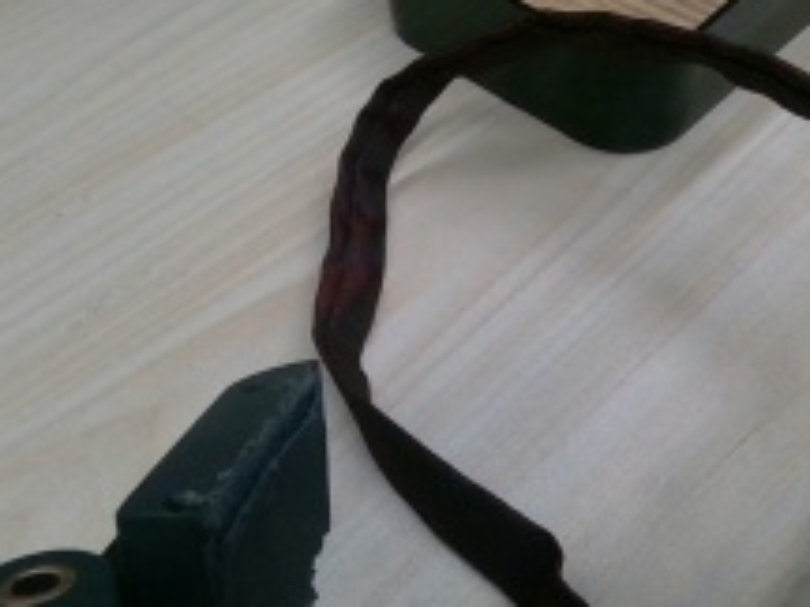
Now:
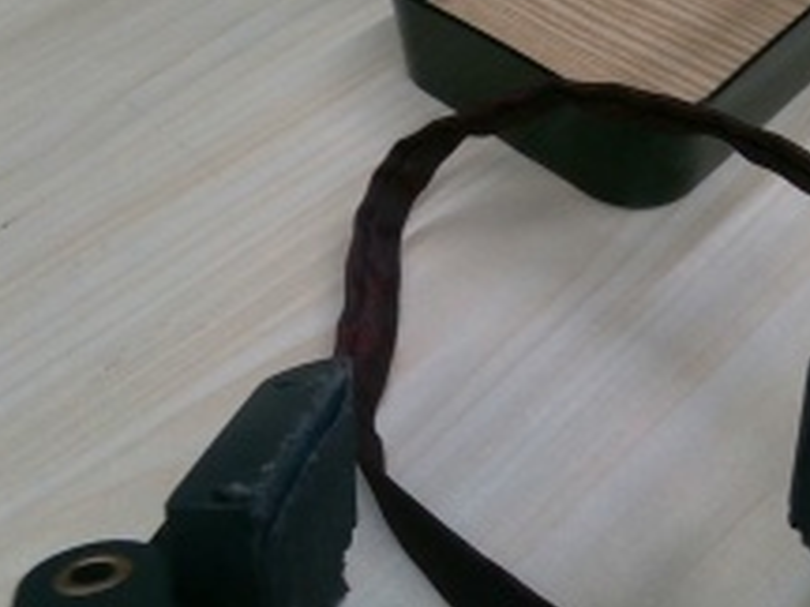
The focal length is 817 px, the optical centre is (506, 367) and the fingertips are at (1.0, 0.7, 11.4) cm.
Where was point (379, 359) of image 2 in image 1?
[365, 298]
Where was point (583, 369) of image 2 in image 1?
[573, 306]
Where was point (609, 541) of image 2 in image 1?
[602, 470]
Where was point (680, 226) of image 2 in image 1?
[670, 169]
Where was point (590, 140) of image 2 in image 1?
[579, 88]
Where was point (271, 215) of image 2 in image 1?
[257, 165]
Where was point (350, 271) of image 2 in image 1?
[335, 213]
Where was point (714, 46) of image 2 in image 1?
out of view
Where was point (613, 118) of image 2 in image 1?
[597, 47]
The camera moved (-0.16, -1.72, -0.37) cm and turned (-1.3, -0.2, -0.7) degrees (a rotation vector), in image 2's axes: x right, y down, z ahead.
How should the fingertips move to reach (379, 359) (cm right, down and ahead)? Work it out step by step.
In image 1: (365, 298)
Lens distortion: small
Without the rotation = (365, 298) rotated by (1.3, 0.2, 0.7) degrees = (369, 278)
Shift in y = 278 - 359 = -81 px
Pixels from centre = 278 - 367 = -89 px
Depth = (focal length * move down - pixels from centre * move ahead) / shift = (817 * (-1.72) - (-89) * (-0.37)) / (-81) = (-1405.24 - 32.93) / (-81) = -1438.17 / (-81) = 17.8 cm
Right of the camera = (x - centre x) * depth / focal length = (379 - 506) * 17.8 / 817 = -2.8 cm
Down from the camera = (y - centre y) * depth / focal length = (359 - 367) * 17.8 / 817 = -0.2 cm
Offset = (right, down, depth) - fingertips = (-2.8, -0.2, 17.8) - (1.0, 0.7, 11.4) = (-3.8, -0.9, 6.4) cm
Between the fingers? no
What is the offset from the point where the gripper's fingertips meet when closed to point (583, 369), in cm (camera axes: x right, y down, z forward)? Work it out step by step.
In image 1: (573, 306)
Lens distortion: small
Without the rotation = (573, 306) rotated by (1.3, 0.2, 0.7) degrees = (577, 288)
Shift in y = 288 - 369 = -81 px
Pixels from centre = 288 - 367 = -79 px
Depth = (focal length * move down - pixels from centre * move ahead) / shift = (817 * (-1.72) - (-79) * (-0.37)) / (-81) = (-1405.24 - 29.23) / (-81) = -1434.47 / (-81) = 17.7 cm
Right of the camera = (x - centre x) * depth / focal length = (583 - 506) * 17.7 / 817 = 1.7 cm
Down from the camera = (y - centre y) * depth / focal length = (369 - 367) * 17.7 / 817 = 0.0 cm
Offset = (right, down, depth) - fingertips = (1.7, 0.0, 17.7) - (1.0, 0.7, 11.4) = (0.7, -0.7, 6.3) cm
Between the fingers? no
